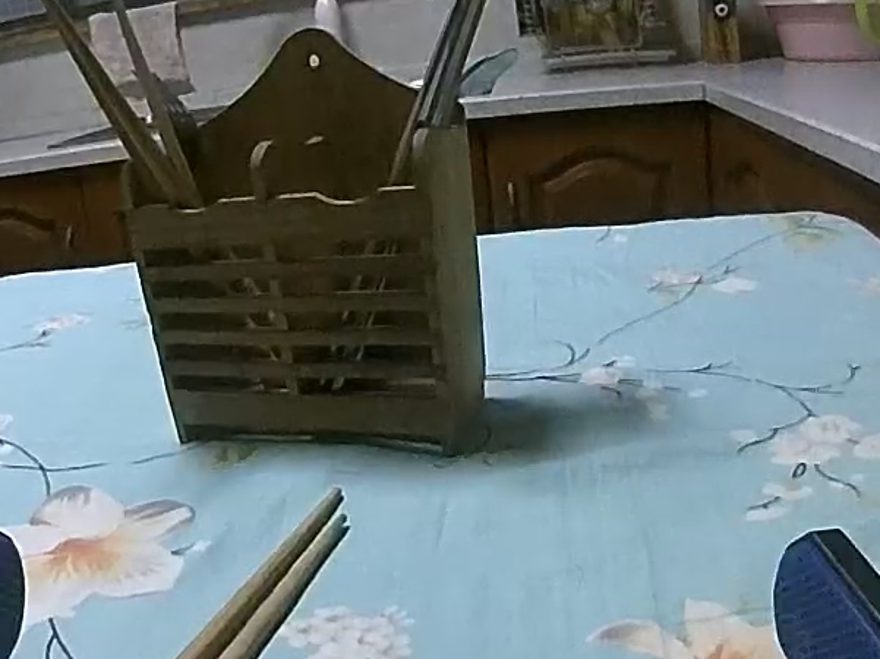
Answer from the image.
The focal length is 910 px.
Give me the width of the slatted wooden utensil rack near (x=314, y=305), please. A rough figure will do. The slatted wooden utensil rack near (x=314, y=305) has a width of 16 centimetres.
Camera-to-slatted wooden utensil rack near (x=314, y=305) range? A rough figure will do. The estimated depth of the slatted wooden utensil rack near (x=314, y=305) from the camera is 39 centimetres.
